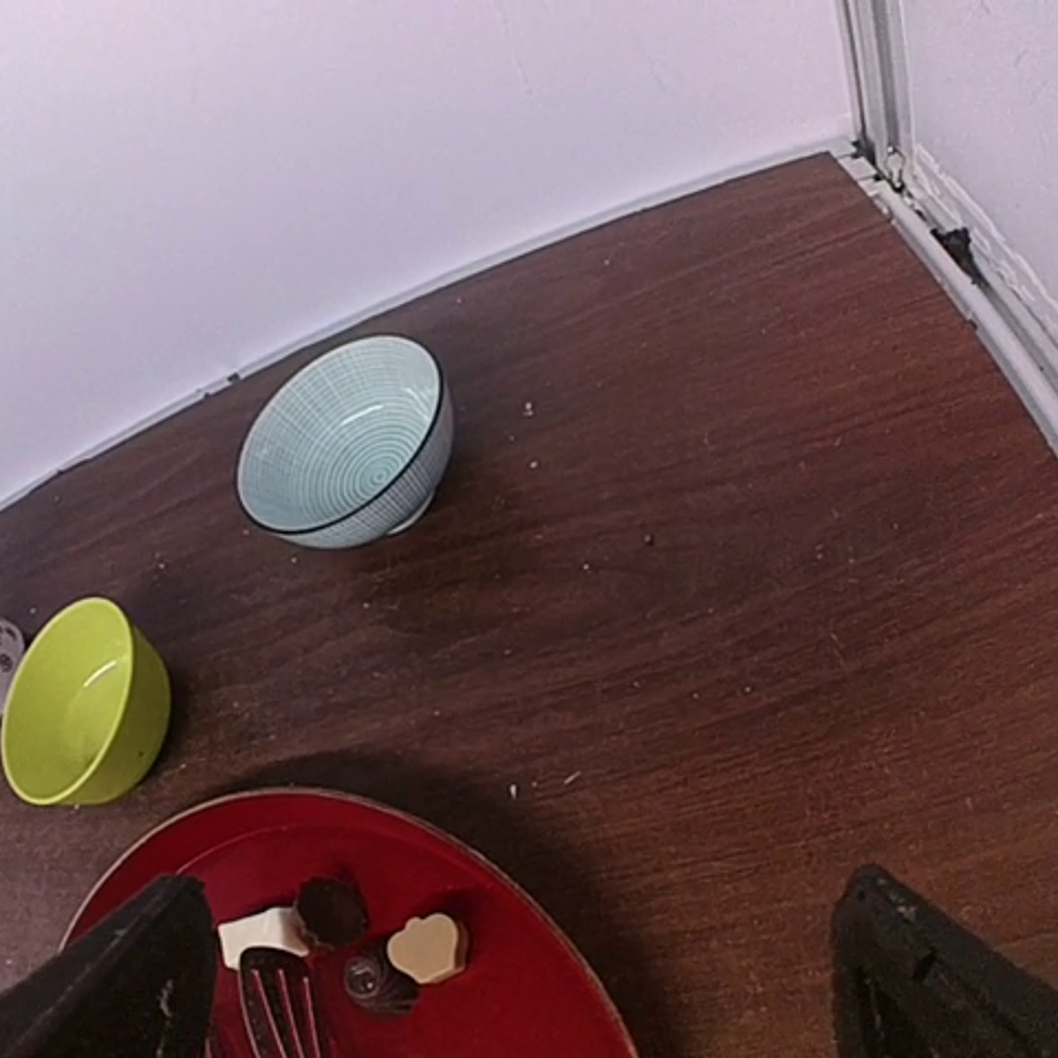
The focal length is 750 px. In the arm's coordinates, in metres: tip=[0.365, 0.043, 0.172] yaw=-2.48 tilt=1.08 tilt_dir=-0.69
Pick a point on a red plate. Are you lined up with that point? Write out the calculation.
Red plate: pixel (527, 1001)
Where the gripper would land if it went straight down: (706, 949)
Error right in the image ≈ -0.062 m
Error up in the image ≈ -0.014 m
Image right, in the arm's axes = (cos(yaw), sin(yaw)) = (cos(-2.48), sin(-2.48)) = (-0.789, -0.614)
Image up, in the arm's axes = (-sin(yaw), cos(yaw)) = (0.614, -0.789)
Move = error right × image right + error up × image up = -0.062 × (-0.789, -0.614) + (-0.014) × (0.614, -0.789) = (0.040, 0.049) m
Goal = tip + move = (0.365, 0.043) + (0.040, 0.049) = (0.405, 0.092) m
Length of the move = √(0.040² + 0.049²) = 0.063 m
Lined up (within 0.02 m)? 0.063 ≥ 0.02, so no
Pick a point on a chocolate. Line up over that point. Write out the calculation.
Chocolate: pixel (331, 909)
Where the gripper would land if it went straight down: (706, 949)
Error right in the image ≈ -0.136 m
Error up in the image ≈ 0.020 m
Image right, in the arm's axes = (cos(yaw), sin(yaw)) = (cos(-2.48), sin(-2.48)) = (-0.789, -0.614)
Image up, in the arm's axes = (-sin(yaw), cos(yaw)) = (0.614, -0.789)
Move = error right × image right + error up × image up = -0.136 × (-0.789, -0.614) + 0.020 × (0.614, -0.789) = (0.120, 0.068) m
Goal = tip + move = (0.365, 0.043) + (0.120, 0.068) = (0.485, 0.111) m
Length of the move = √(0.120² + 0.068²) = 0.138 m
Lined up to begin with (within 0.02 m)? 0.138 ≥ 0.02, so no
